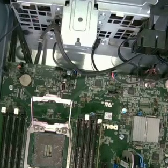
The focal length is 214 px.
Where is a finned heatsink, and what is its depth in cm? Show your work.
Position in the image: (145, 129)
Edges: (133, 128), (159, 129)
Apparent size = √((159 − 133)² + (129 − 128)²) = 26 px
True size ≈ 4.4 cm
Distance from the camera = focal length × true size / apparent size = 214 × 4.4 / 26 = 36.2 cm
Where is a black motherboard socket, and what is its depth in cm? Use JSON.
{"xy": [48, 146], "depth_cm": 35.5}
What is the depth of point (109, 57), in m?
0.380
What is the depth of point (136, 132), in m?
0.353
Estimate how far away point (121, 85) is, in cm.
36.4
